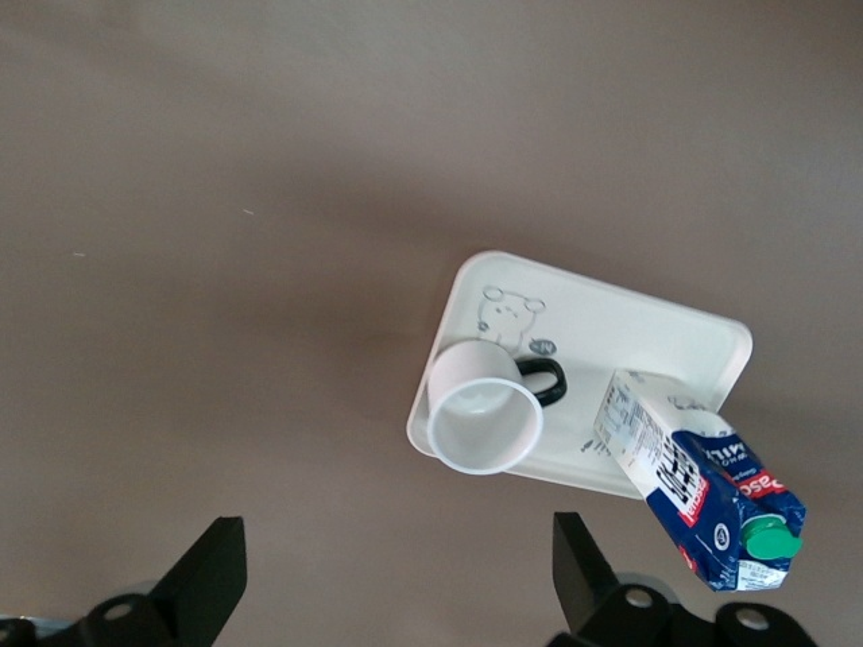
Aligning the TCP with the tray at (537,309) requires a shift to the right.
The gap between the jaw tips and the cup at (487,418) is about 36 centimeters.
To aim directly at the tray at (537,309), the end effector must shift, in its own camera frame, up.
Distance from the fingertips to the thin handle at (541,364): 35 centimeters.
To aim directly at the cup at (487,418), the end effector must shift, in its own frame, down.
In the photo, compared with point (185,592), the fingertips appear higher.
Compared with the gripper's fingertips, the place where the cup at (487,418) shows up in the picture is higher.
